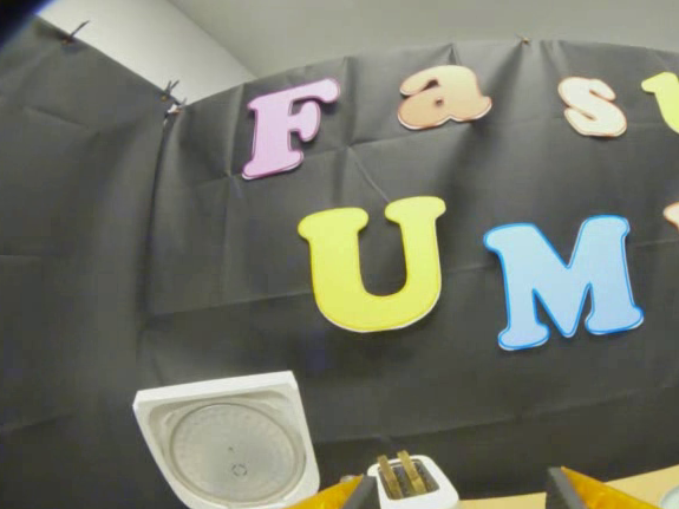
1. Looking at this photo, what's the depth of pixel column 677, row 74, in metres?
Around 0.741 m.
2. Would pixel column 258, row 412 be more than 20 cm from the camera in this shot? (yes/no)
Yes.
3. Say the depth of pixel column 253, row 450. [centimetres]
Around 51.8 cm.
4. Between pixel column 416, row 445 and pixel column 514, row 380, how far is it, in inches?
Around 11.9 in.
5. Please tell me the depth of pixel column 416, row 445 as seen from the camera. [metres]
Around 0.785 m.
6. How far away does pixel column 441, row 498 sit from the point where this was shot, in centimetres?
Around 46.5 cm.
